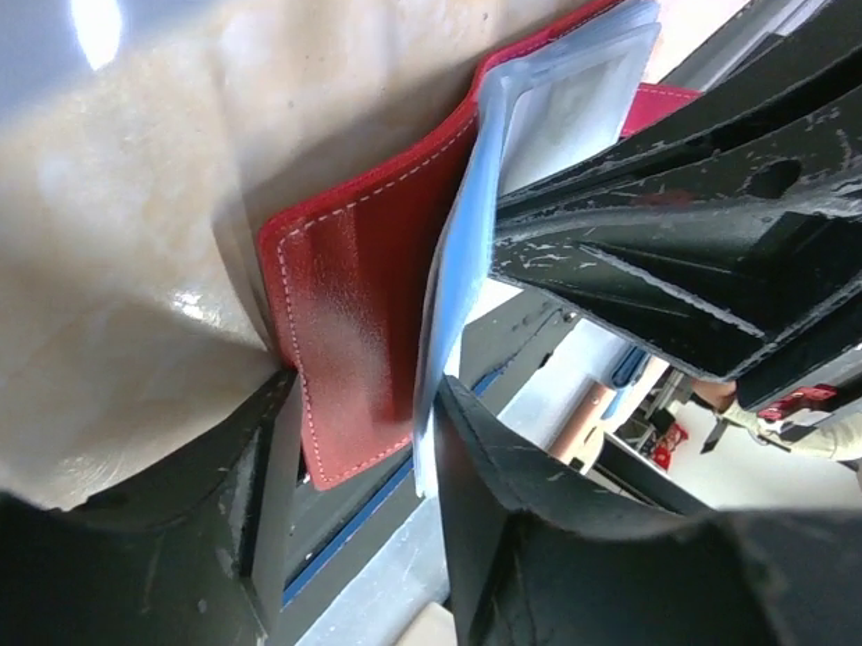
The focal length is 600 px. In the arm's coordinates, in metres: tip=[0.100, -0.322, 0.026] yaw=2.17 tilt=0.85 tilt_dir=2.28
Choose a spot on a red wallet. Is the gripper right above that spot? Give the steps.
Red wallet: pixel (346, 246)
Going straight down, the gripper lands at: (352, 383)
Gap right in the picture ≈ 0.002 m
Gap up in the picture ≈ 0.041 m
Picture right, in the arm's axes = (cos(yaw), sin(yaw)) = (cos(2.17), sin(2.17)) = (-0.564, 0.826)
Picture up, in the arm's axes = (-sin(yaw), cos(yaw)) = (-0.826, -0.564)
Move = gap right × picture right + gap up × picture up = 0.002 × (-0.564, 0.826) + 0.041 × (-0.826, -0.564) = (-0.035, -0.021) m
Goal = tip + move = (0.100, -0.322) + (-0.035, -0.021) = (0.065, -0.343) m
Distance to move = √((-0.035)² + (-0.021)²) = 0.041 m
Lined up (within 0.02 m)? 0.041 ≥ 0.02, so no
